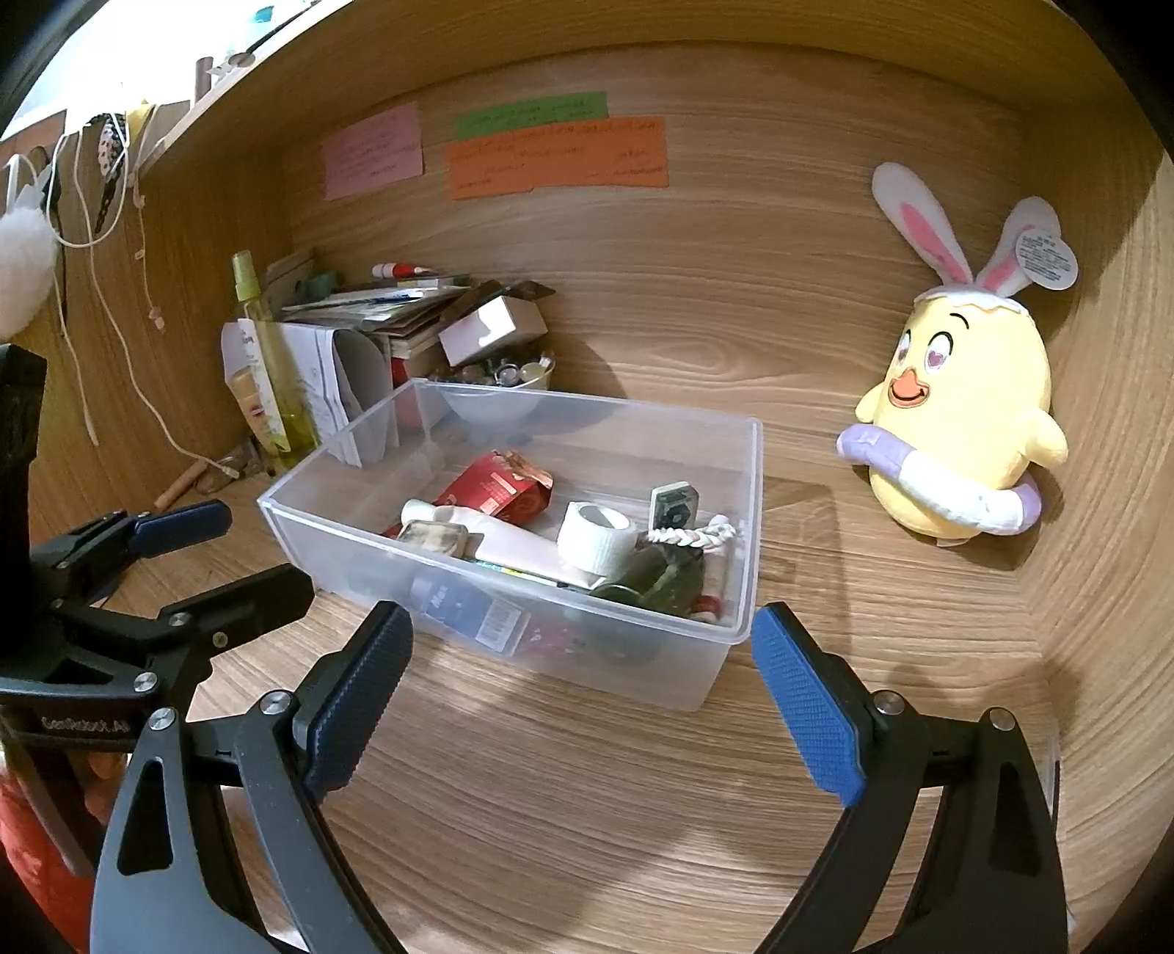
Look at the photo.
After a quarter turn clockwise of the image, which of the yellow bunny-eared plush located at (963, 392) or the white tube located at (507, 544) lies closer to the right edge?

The yellow bunny-eared plush

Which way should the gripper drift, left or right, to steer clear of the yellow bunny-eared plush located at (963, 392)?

Left

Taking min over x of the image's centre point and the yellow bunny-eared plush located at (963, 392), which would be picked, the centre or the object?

The centre

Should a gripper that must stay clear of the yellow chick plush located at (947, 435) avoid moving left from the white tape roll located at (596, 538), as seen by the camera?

No

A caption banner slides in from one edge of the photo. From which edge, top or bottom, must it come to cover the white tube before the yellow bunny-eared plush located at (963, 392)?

Bottom

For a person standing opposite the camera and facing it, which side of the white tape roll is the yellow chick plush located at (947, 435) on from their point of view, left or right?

Left

